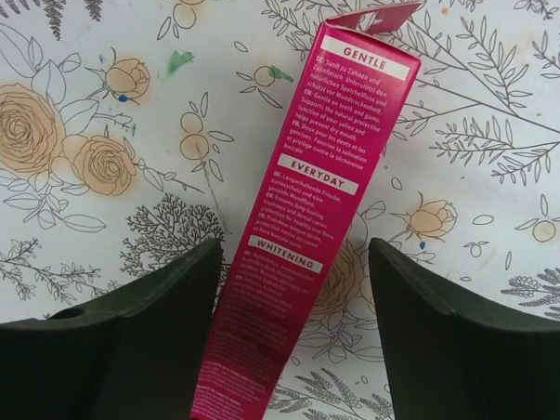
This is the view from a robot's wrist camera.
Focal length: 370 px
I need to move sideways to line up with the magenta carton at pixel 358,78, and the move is 19 mm to the right.
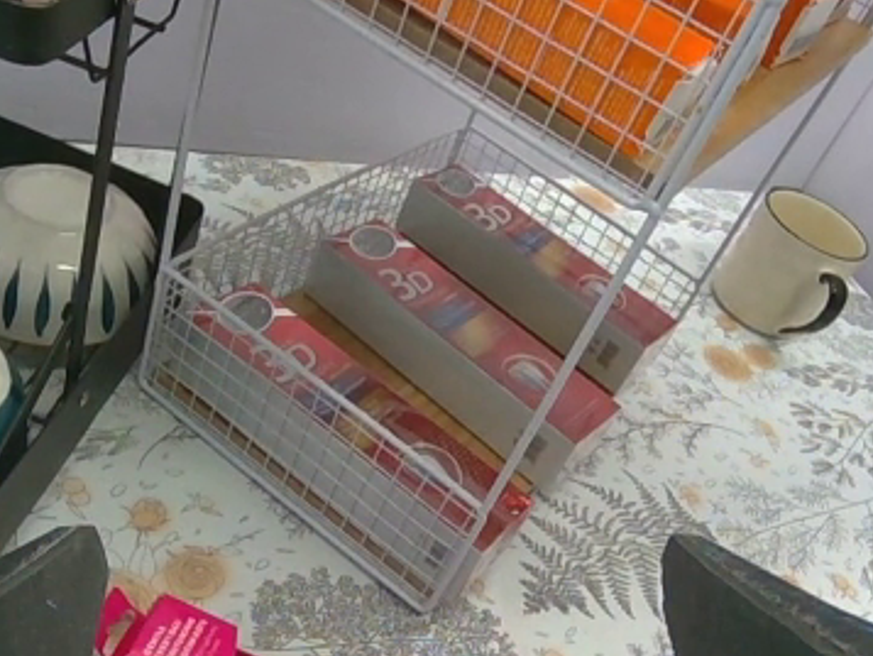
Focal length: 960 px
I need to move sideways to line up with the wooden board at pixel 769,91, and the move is 155 mm to the right.
